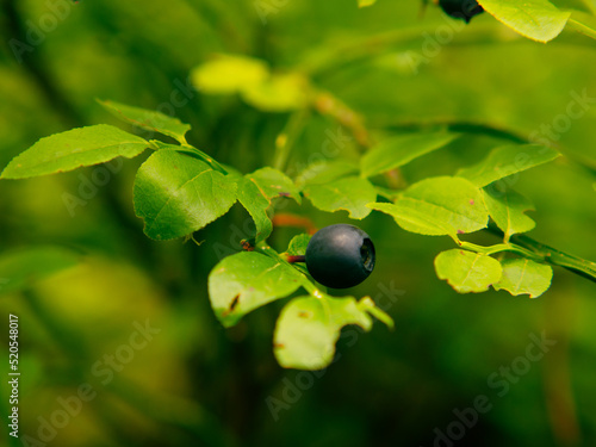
The green leaf located at (439, 208) is roughly 0.7cm across.
Measured from the camera, the yellow-green leaf located at (467, 271) is 9.2cm away.
Lengthwise, the green leaf located at (439, 208) comes in at around 1.4cm.
